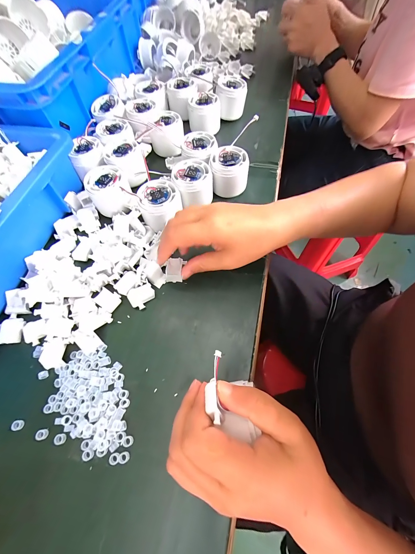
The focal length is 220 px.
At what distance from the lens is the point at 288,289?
0.448 m

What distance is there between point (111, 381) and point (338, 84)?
677 mm

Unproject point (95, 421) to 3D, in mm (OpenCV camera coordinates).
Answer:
(-110, 143, 219)

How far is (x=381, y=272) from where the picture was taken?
114.9 centimetres

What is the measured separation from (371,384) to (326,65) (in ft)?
2.148

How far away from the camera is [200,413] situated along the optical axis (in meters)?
0.155

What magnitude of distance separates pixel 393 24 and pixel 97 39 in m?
0.535

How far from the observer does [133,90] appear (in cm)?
43.1

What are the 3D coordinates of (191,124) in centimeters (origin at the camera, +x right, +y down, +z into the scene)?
(-2.9, -28.8, 43.3)

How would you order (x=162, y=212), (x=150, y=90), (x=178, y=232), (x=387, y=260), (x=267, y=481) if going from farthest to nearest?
(x=387, y=260) → (x=150, y=90) → (x=162, y=212) → (x=178, y=232) → (x=267, y=481)

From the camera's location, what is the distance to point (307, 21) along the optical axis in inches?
19.61

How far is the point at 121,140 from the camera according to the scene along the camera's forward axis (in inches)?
14.11

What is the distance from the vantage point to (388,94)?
43.6cm

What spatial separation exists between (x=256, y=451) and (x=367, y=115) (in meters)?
0.639

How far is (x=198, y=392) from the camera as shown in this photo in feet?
0.568

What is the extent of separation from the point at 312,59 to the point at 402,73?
22.1 centimetres

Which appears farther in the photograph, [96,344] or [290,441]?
[96,344]

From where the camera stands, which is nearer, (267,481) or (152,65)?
(267,481)

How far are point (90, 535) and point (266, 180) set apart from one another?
18.59 inches

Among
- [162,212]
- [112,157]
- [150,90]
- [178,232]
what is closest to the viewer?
[178,232]

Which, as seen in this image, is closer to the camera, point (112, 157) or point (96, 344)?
point (96, 344)

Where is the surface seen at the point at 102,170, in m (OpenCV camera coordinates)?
(-0.151, -0.153, 0.330)

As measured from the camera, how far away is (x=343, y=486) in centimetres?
31.3
